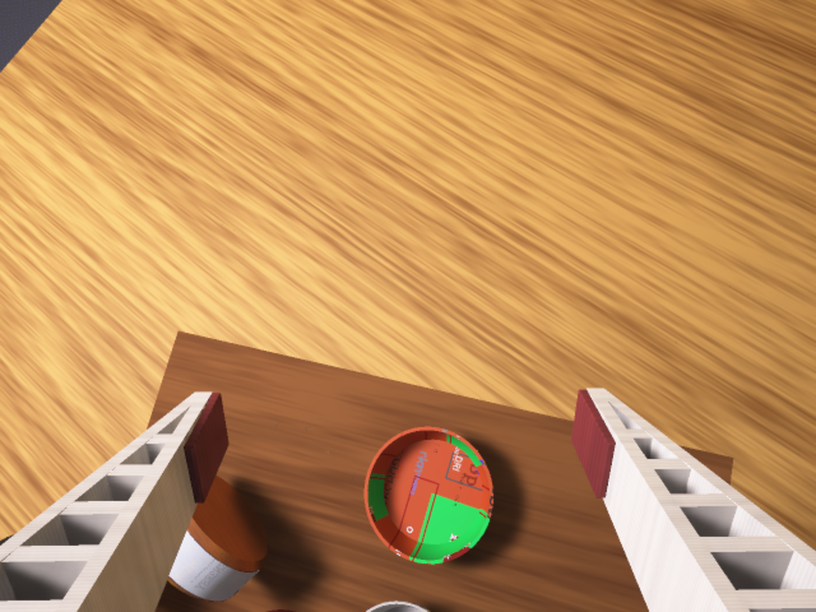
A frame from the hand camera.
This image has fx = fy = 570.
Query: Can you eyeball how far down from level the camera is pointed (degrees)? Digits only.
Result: 73
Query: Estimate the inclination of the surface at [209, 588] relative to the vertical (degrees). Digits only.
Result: 37
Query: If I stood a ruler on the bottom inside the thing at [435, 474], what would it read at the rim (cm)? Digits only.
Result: 2.1
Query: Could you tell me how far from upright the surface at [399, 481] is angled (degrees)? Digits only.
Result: 90
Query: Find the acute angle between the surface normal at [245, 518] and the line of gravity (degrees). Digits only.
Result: 90
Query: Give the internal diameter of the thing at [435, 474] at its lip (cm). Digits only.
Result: 8.1
